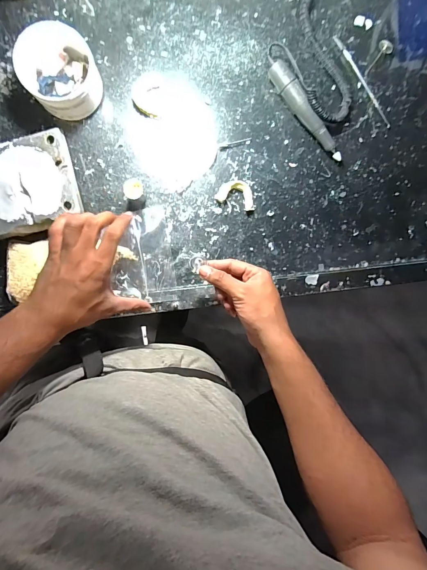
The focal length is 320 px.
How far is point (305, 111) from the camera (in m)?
0.461
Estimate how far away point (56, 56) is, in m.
0.392
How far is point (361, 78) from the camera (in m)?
0.493
